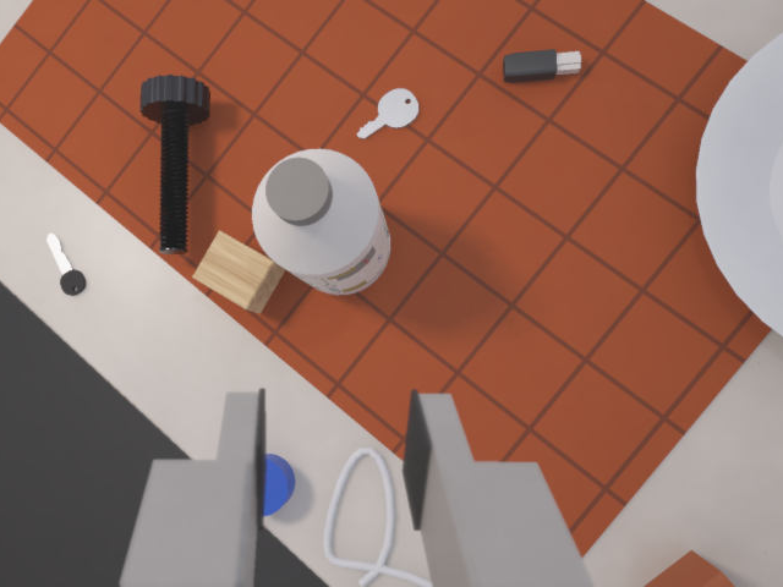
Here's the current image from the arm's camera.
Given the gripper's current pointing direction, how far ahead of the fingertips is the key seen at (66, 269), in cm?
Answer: roughly 33.1 centimetres
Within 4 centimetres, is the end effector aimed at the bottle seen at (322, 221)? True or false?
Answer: true
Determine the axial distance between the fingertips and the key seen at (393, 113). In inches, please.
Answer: roughly 13.6 inches
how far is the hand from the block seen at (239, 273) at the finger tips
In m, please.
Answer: roughly 0.291 metres
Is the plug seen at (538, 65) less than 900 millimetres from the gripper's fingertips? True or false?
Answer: true
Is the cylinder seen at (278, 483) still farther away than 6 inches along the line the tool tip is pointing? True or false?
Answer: true
